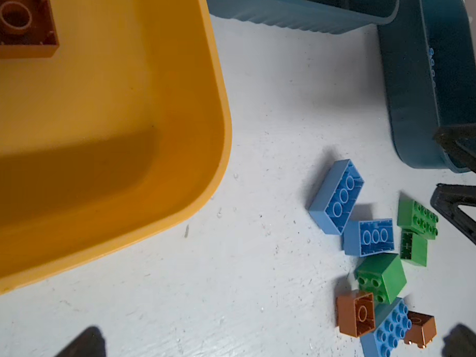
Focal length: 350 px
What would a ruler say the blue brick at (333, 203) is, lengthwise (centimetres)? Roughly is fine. Approx. 7 centimetres.
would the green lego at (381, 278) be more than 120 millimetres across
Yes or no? No.
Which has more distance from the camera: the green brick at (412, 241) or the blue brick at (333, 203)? The green brick.
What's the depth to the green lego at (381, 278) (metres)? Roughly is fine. Approx. 0.35 metres.
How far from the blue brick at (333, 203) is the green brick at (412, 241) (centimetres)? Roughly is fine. Approx. 17 centimetres.
